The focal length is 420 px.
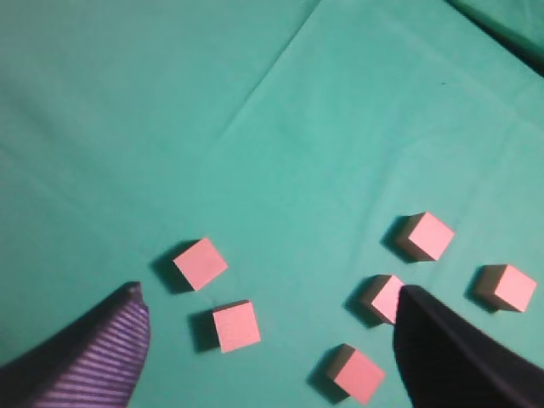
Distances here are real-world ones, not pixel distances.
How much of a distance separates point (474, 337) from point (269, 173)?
11.19 inches

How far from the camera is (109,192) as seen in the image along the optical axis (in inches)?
13.38

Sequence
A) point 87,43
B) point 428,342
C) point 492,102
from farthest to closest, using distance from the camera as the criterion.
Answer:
point 492,102 → point 87,43 → point 428,342

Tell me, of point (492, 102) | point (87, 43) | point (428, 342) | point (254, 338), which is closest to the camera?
point (428, 342)

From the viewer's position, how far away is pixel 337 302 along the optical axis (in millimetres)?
354

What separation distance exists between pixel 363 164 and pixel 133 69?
22.0 cm

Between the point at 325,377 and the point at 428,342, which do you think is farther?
the point at 325,377

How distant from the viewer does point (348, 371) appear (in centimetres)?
32.1

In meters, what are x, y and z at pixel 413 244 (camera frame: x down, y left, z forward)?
(0.047, -0.118, 0.353)

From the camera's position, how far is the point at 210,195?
35.2cm

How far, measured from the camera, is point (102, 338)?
0.281 feet

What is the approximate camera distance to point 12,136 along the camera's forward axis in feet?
1.11

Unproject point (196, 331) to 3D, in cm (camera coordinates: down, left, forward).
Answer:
(11.3, 6.1, 33.4)

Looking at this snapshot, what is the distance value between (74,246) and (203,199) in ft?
0.35

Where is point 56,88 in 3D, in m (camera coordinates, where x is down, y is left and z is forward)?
(-0.083, 0.180, 0.349)

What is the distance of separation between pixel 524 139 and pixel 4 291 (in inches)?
18.86

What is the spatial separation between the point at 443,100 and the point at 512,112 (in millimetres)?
74

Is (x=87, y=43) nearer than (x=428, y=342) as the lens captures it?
No

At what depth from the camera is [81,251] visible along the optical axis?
33.1cm

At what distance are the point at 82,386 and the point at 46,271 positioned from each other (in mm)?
290

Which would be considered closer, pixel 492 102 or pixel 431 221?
pixel 431 221

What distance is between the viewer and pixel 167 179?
34.8cm

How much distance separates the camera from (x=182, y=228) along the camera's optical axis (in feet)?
1.13
